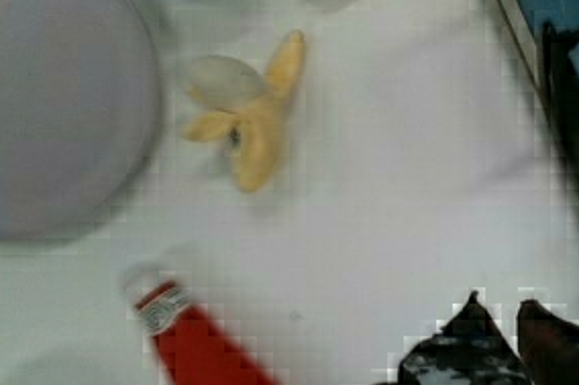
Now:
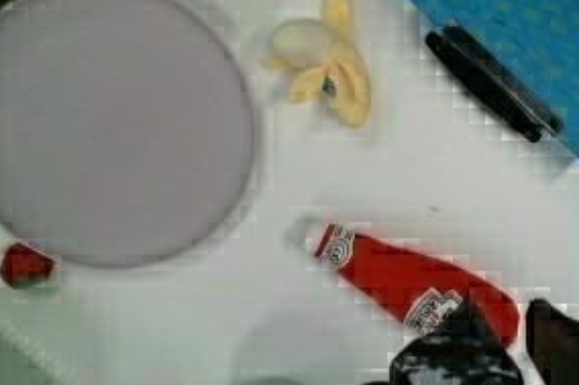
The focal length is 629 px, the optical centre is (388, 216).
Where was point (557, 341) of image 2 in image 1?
on the gripper
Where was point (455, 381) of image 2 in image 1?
on the gripper
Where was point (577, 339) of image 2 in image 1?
on the gripper
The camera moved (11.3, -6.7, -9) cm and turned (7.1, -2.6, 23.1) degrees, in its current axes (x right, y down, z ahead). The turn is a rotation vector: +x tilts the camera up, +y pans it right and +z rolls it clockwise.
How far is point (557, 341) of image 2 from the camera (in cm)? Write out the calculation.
Same point in image 1: it moves with the camera, so can't triangulate
Depth ~ 15.9 cm
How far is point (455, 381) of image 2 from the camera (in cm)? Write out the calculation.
Same point in image 1: it moves with the camera, so can't triangulate
Depth ~ 11.6 cm
